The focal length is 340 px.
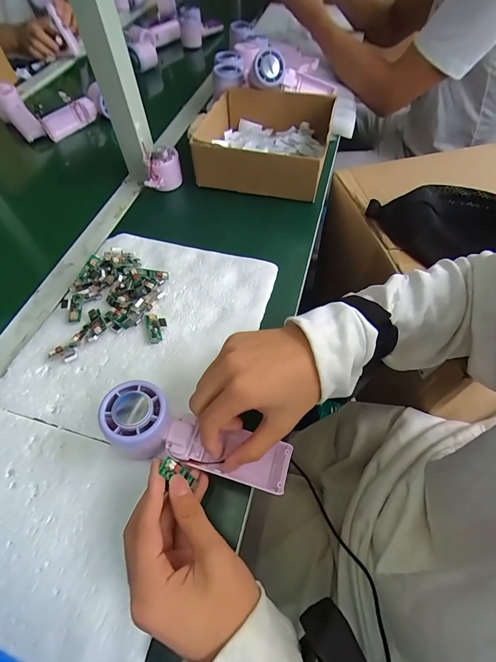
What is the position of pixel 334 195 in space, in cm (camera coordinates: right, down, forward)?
(14.9, -23.4, 58.4)

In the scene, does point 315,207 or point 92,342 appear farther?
point 315,207

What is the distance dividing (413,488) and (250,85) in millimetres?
663

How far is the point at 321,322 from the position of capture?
0.286 metres

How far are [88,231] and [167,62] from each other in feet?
2.365

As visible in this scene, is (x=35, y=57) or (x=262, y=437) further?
(x=35, y=57)

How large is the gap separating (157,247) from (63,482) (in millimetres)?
305

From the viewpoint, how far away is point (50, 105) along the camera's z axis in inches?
36.86

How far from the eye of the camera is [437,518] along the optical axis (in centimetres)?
32.5

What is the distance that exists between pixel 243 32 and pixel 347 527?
0.909m

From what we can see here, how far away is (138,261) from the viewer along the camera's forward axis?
45.6cm

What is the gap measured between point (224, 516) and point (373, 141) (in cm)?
107.8

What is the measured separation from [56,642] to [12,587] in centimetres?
5.5

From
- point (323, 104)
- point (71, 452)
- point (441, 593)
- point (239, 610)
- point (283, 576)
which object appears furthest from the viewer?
point (323, 104)

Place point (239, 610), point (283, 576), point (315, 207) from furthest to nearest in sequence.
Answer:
point (315, 207) → point (283, 576) → point (239, 610)

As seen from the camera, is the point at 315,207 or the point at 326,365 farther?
the point at 315,207

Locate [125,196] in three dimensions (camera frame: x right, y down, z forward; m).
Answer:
(-0.200, -0.220, 0.553)

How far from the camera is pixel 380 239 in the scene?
48.3 centimetres

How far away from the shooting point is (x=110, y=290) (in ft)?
1.364

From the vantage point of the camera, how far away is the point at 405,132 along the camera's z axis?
0.808 metres

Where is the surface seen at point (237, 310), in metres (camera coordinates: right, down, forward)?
(-0.013, -0.025, 0.408)

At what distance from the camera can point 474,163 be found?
59.0 cm

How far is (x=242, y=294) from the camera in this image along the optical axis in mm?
420
